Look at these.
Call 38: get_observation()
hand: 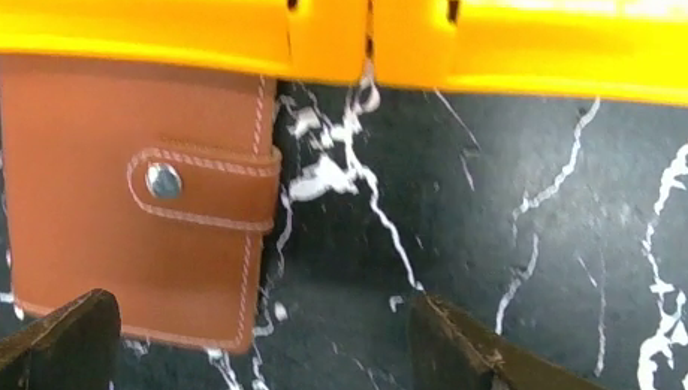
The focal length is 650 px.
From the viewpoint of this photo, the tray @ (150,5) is 0.130 m away.
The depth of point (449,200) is 0.182 m.
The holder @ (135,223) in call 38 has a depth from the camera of 0.175 m.
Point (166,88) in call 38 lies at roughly 0.163 m from the camera.
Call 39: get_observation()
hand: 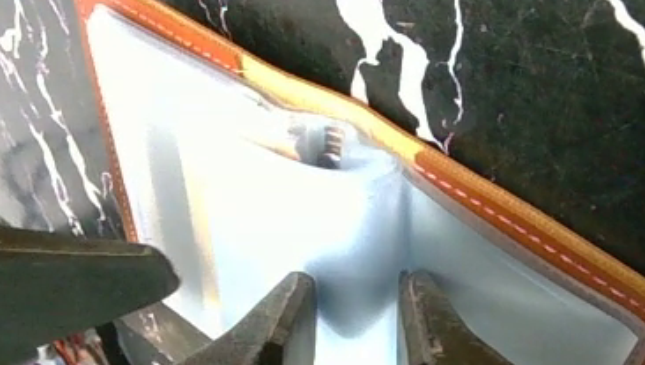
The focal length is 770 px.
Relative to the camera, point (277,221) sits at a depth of 0.156 m.
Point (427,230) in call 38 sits 0.186 m from the camera.
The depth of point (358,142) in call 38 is 0.180 m.
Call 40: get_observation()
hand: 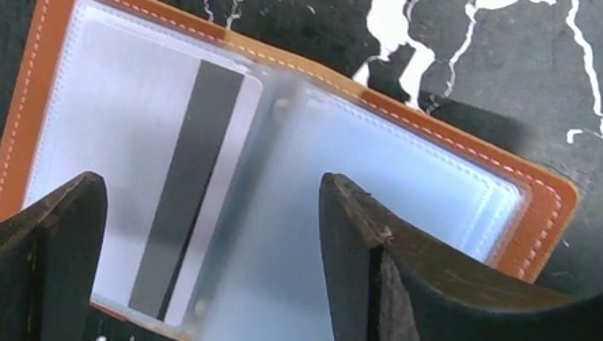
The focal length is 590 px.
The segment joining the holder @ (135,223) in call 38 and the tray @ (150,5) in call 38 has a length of 0.067 m.
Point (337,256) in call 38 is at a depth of 0.191 m.
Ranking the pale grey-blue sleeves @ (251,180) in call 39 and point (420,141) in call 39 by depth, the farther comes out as the pale grey-blue sleeves @ (251,180) in call 39.
